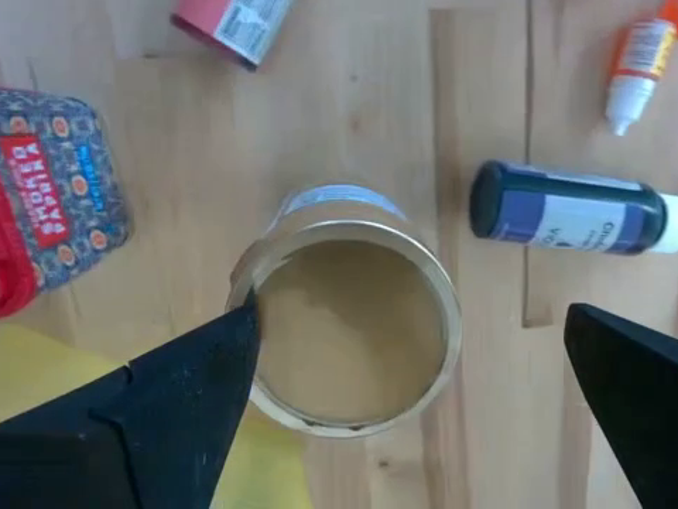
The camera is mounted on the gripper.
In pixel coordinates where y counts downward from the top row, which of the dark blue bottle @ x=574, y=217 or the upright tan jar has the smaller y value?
the dark blue bottle
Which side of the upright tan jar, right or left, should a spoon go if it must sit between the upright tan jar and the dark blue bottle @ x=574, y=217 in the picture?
right
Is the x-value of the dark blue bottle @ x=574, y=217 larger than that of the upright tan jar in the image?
yes
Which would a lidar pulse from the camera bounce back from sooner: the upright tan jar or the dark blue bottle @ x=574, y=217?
the upright tan jar
